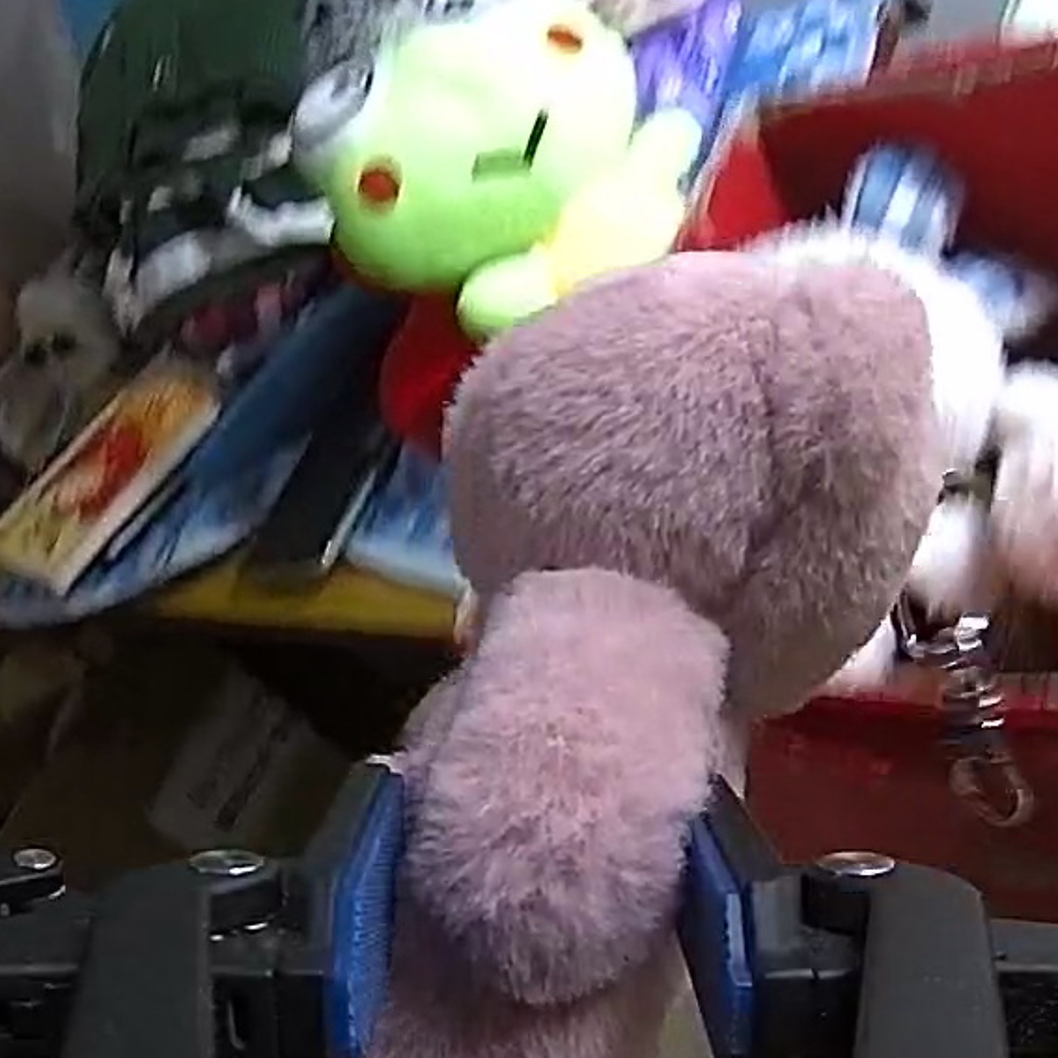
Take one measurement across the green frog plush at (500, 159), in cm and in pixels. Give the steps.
Real size ≈ 13.5 cm
Edges: (334, 240), (637, 94)
Size in pixels = √((637 - 334)² + (240 - 94)²) = 336 px
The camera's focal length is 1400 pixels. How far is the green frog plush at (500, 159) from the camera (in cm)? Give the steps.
Depth = focal length · real size / size in pixels = 1400 · 13.5 / 336 = 56.2 cm
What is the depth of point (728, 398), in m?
0.144
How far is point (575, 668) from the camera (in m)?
0.131
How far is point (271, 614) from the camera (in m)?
0.654
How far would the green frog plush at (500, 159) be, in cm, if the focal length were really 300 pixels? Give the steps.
Depth = focal length · real size / size in pixels = 300 · 13.5 / 336 = 12.1 cm
